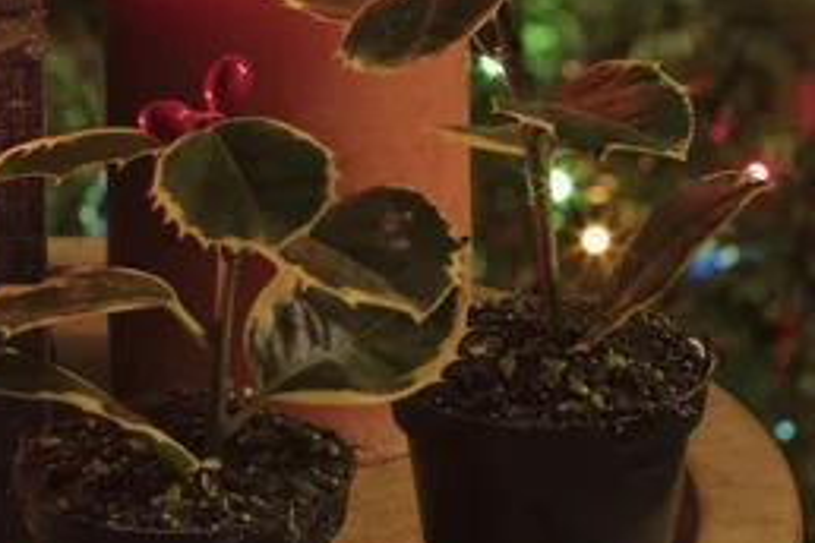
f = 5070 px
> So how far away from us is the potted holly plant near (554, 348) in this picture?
About 92.5 centimetres.
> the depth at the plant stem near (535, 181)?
About 91.6 centimetres.
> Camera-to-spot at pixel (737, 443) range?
About 100.6 centimetres.
